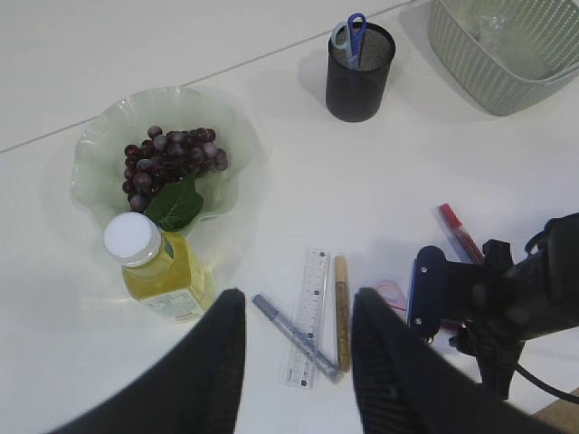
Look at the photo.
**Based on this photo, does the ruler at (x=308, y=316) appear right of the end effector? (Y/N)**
Y

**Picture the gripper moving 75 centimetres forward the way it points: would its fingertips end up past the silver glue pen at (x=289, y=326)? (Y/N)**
Y

